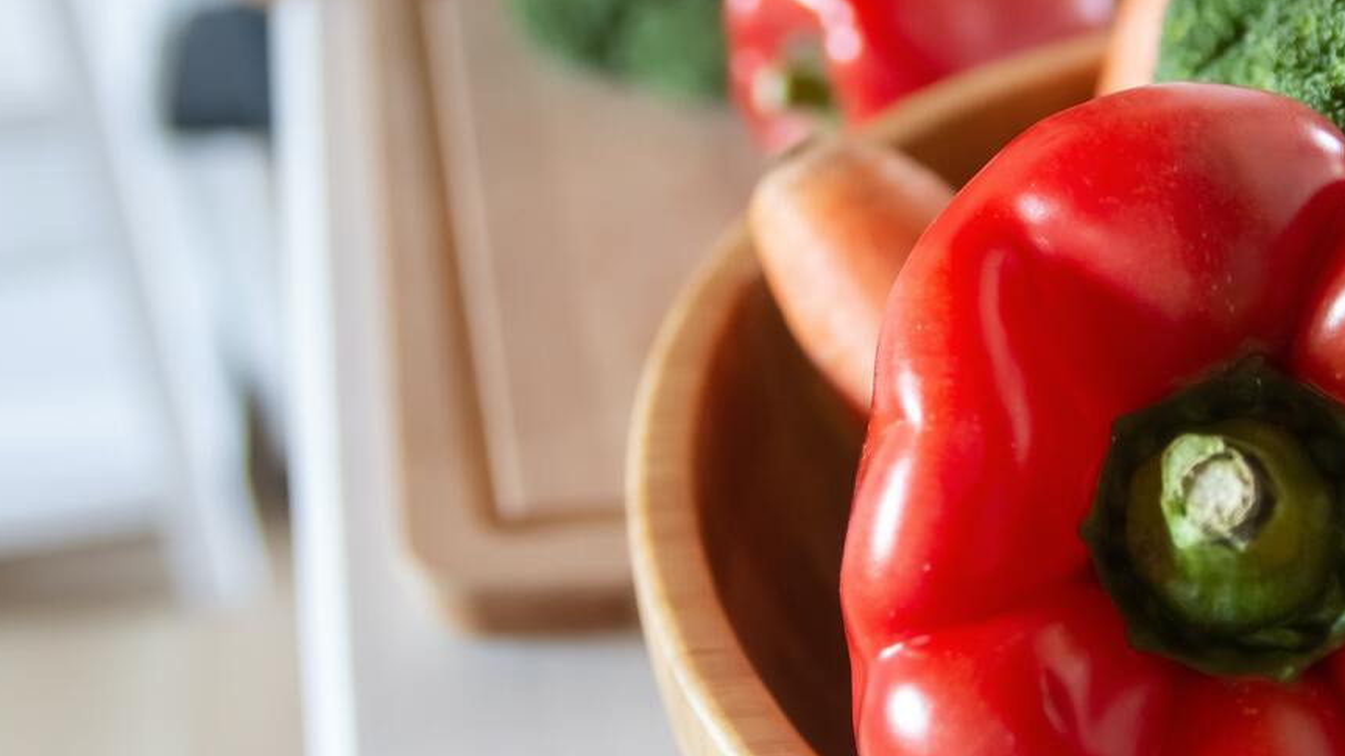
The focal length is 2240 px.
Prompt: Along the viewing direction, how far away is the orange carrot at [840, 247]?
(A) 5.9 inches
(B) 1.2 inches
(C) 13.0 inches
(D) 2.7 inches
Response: C

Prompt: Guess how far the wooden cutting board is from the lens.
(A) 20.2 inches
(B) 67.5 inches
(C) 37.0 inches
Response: A

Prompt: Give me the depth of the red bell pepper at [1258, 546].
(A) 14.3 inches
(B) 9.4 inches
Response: B

